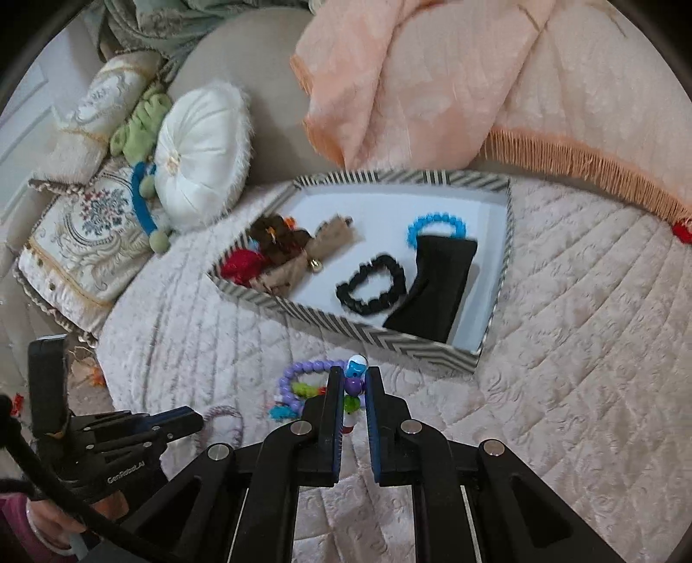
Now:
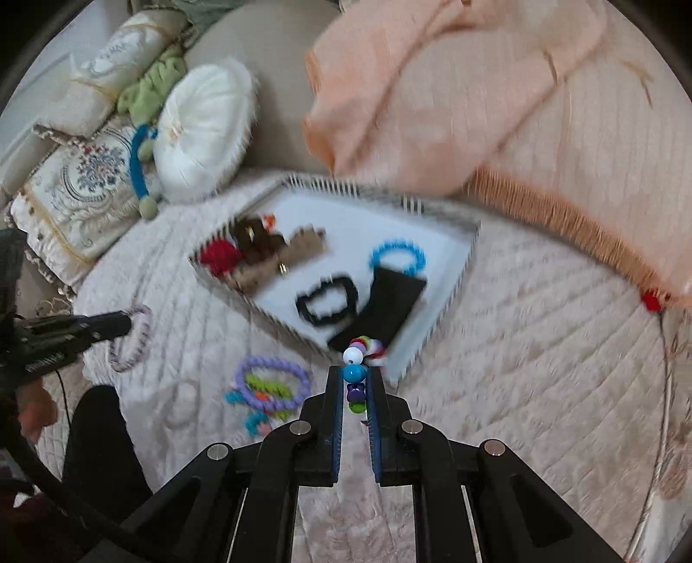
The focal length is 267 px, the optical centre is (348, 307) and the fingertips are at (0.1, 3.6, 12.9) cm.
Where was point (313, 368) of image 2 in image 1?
[370, 360]
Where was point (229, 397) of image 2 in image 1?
[274, 413]
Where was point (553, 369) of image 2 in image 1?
[622, 310]
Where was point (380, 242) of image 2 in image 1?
[413, 219]
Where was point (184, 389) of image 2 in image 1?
[221, 413]
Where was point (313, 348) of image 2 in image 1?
[367, 337]
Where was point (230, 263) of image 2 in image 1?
[255, 270]
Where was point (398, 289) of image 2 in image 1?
[451, 253]
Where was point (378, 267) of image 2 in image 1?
[423, 236]
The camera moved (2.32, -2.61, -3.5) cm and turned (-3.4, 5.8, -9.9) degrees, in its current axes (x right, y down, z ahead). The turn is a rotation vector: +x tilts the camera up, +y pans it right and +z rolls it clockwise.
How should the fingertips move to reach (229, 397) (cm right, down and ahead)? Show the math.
Same point in image 1: (274, 413)
Lens distortion: too large to triangulate
Estimated depth ≈ 22.9 cm
Right of the camera ≈ -11.5 cm
Down from the camera ≈ 8.7 cm
Offset = (right, down, depth) - fingertips = (-11.5, 8.7, 22.9) - (0.1, 3.6, 12.9) = (-11.6, 5.1, 10.0) cm
Would the fingertips close on that exact spot? no
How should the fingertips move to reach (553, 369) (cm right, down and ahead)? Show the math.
Same point in image 1: (622, 310)
Lens distortion: too large to triangulate
Estimated depth ≈ 20.5 cm
Right of the camera ≈ 20.7 cm
Down from the camera ≈ 6.2 cm
Offset = (right, down, depth) - fingertips = (20.7, 6.2, 20.5) - (0.1, 3.6, 12.9) = (20.6, 2.6, 7.6) cm
Would the fingertips close on that exact spot? no
